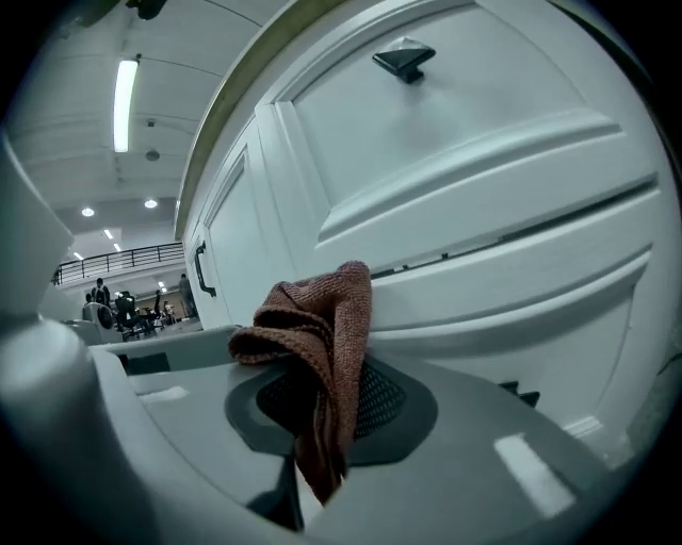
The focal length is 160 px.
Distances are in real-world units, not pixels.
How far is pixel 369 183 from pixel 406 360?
5.24 inches

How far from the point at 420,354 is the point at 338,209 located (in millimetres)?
118

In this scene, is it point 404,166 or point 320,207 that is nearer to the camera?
point 404,166

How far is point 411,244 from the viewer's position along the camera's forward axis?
0.266 ft

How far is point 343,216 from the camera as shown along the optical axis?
101 millimetres

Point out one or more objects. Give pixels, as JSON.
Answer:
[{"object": "cloth", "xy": [319, 351]}]

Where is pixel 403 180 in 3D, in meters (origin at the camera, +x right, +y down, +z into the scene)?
(0.034, -0.048, 0.079)

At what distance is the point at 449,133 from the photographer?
0.062 metres

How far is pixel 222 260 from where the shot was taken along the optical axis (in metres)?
0.249

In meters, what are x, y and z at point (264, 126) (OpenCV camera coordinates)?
(-0.080, -0.149, 0.128)

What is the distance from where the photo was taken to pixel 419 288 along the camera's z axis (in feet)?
0.268

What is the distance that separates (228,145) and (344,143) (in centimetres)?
23.0

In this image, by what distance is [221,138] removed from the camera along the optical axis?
204 mm

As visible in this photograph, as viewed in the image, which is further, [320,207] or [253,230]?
[253,230]

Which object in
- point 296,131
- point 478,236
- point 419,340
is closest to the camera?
point 478,236

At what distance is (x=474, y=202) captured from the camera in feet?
0.199

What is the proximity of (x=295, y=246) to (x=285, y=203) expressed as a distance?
0.127ft

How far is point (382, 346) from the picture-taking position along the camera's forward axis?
10.2 centimetres
